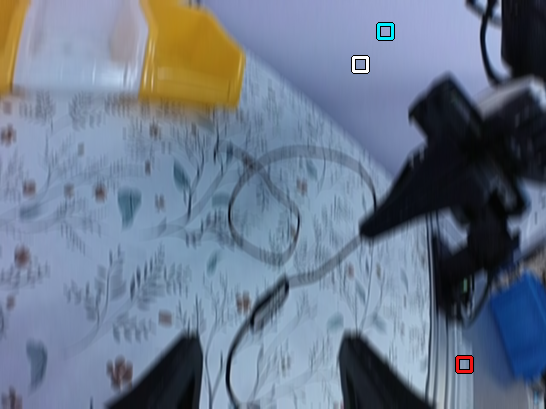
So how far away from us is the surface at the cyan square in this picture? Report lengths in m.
0.470

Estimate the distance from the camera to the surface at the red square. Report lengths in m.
0.318

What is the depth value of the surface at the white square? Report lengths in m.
0.522

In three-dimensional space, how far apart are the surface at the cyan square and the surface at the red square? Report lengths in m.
0.597

